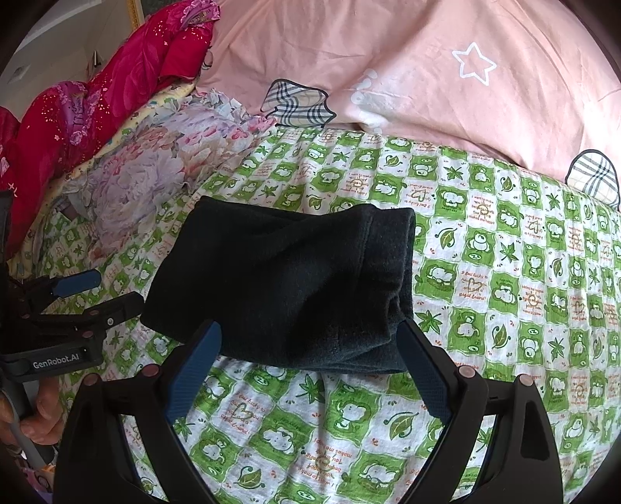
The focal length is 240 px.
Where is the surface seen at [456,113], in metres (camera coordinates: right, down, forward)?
(0.198, -0.190, 0.230)

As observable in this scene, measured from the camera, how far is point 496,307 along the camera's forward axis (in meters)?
0.17

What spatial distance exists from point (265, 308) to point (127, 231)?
34.8 centimetres

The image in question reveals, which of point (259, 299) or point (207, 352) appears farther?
point (259, 299)

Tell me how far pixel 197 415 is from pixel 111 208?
0.38 metres

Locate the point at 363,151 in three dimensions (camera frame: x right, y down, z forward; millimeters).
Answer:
(80, -150, 312)

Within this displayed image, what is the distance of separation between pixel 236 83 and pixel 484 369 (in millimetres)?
640

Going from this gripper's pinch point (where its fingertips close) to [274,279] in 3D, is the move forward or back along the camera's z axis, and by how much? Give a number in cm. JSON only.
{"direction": "forward", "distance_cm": 4.5}

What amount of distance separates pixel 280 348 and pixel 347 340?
0.05 m

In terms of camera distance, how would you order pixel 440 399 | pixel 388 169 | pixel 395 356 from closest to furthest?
pixel 440 399 → pixel 395 356 → pixel 388 169

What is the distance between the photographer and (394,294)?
13.9 cm

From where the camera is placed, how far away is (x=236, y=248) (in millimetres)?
208

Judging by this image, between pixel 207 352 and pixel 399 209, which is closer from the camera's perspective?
pixel 207 352

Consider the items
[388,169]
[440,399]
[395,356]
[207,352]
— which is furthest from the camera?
[388,169]

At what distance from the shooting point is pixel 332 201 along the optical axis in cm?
28.5

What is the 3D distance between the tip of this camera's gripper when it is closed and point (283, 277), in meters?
0.05

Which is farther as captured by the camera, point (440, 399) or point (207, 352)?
point (207, 352)

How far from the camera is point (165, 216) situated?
1.153 ft

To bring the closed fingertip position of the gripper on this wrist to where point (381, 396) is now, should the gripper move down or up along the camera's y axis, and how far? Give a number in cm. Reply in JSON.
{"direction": "down", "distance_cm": 7.1}

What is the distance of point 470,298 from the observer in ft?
0.61

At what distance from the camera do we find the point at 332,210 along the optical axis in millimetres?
278

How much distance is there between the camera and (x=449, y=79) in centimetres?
20.3

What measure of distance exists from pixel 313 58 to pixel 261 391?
0.44 metres

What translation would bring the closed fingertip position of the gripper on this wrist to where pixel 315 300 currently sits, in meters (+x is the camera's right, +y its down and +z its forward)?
(0.004, -0.005, 0.038)

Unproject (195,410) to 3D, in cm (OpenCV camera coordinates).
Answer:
(-10.2, 14.0, 16.6)

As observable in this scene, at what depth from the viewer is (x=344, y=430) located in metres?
0.14

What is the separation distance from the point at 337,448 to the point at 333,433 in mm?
14
